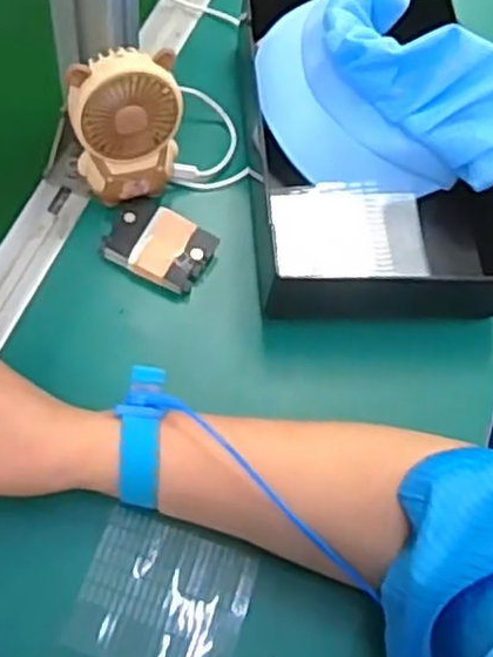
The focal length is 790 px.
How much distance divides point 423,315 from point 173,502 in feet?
0.75

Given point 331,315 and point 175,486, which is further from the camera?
point 331,315

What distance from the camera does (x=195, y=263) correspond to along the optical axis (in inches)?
21.03

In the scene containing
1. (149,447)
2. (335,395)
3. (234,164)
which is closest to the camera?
(149,447)

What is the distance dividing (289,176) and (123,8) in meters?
0.16

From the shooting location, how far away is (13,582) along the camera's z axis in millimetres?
433

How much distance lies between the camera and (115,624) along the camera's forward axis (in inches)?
17.22

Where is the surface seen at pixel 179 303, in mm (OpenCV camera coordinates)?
(-46, -17, 531)

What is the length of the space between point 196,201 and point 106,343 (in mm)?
136

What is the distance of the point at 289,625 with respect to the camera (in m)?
0.44

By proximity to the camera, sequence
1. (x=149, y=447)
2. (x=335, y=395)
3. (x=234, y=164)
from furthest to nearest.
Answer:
(x=234, y=164) > (x=335, y=395) > (x=149, y=447)

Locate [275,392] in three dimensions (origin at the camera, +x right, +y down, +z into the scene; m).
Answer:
(0.019, 0.042, 0.518)

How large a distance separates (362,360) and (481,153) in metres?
0.16

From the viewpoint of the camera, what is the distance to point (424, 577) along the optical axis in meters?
0.36

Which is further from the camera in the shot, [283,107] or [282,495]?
[283,107]

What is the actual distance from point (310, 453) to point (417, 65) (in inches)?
11.06

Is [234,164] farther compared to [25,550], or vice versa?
[234,164]

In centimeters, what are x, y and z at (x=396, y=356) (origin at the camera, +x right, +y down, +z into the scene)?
(10.3, 1.9, 54.8)

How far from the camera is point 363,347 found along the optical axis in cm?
54.7

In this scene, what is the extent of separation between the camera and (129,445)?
423 mm

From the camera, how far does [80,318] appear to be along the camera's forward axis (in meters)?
0.51

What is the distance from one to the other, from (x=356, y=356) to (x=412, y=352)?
0.130ft

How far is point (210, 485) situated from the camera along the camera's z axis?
0.43 metres
